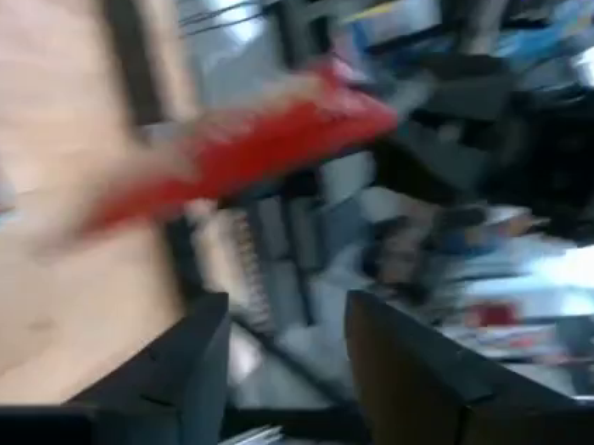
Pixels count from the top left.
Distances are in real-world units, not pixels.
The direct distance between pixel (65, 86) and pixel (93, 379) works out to 32.6 cm.
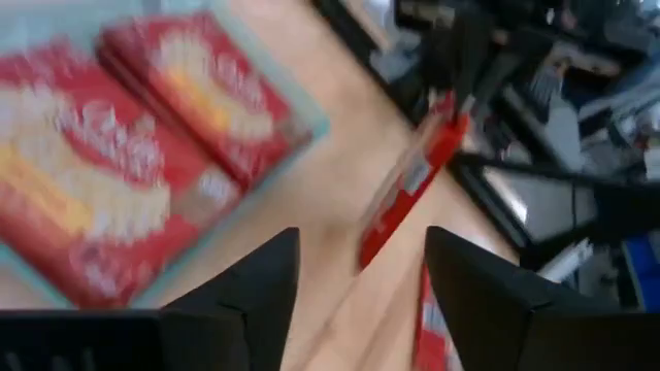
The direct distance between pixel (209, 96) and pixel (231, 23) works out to 10.5 cm.
